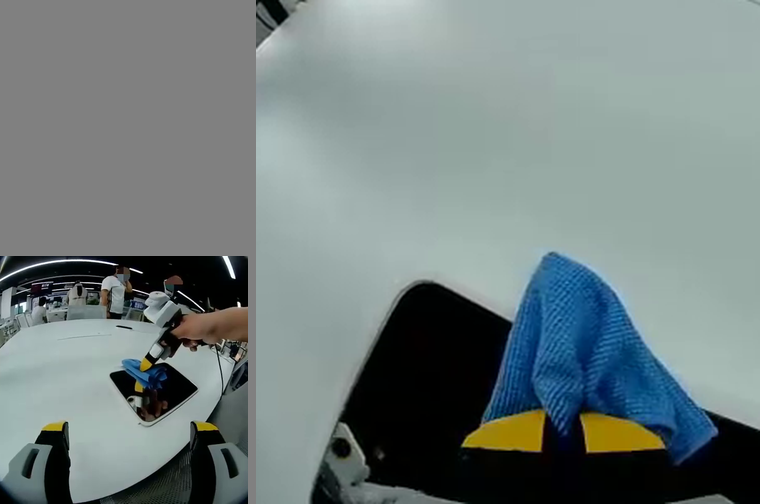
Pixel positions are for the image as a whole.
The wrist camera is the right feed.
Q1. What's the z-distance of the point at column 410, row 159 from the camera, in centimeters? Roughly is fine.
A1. About 21cm.

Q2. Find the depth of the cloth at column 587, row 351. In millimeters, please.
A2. About 110mm.

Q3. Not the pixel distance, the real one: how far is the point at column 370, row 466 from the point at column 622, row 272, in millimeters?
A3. About 153mm.

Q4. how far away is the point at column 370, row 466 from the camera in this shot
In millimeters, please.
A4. About 139mm.

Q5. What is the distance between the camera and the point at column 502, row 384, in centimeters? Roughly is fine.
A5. About 12cm.

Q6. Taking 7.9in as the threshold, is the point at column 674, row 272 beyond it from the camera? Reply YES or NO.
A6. NO.

